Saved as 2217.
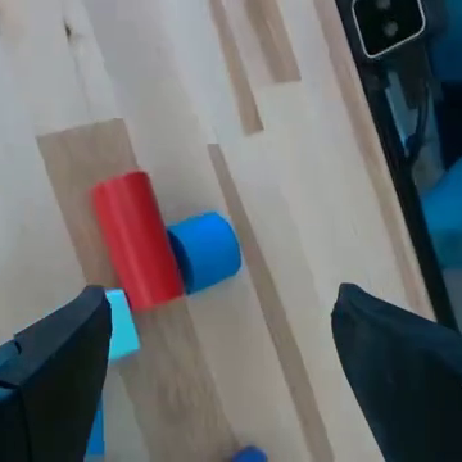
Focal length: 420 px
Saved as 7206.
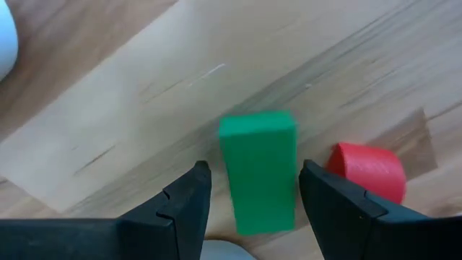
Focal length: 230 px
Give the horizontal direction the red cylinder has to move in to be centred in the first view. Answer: Right
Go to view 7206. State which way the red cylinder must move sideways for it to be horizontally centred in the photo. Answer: Left
